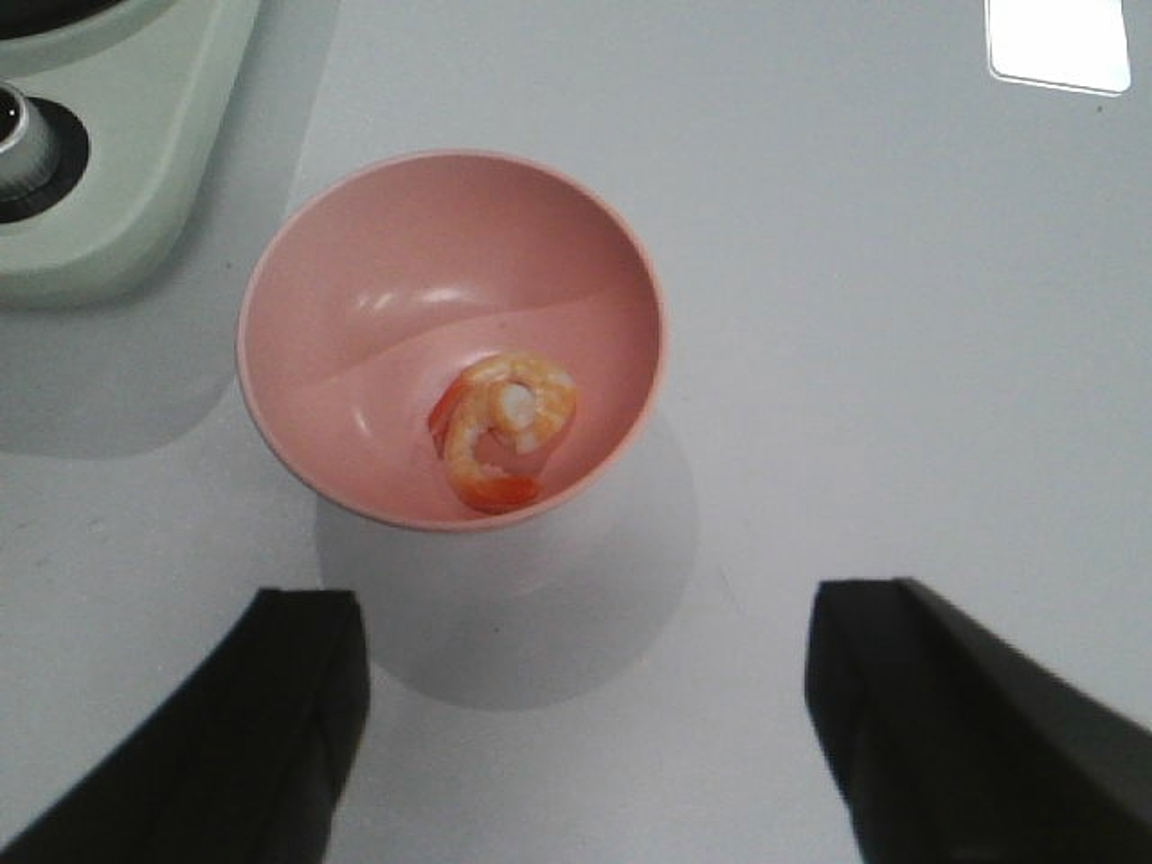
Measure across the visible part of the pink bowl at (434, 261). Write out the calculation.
Physical span ≈ 13.4 cm
Opposite edges: (238, 341), (663, 341)
Span in pixels = 663 - 238 = 425 px
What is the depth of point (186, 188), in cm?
31.6
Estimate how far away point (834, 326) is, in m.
0.356
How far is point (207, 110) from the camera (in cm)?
32.5
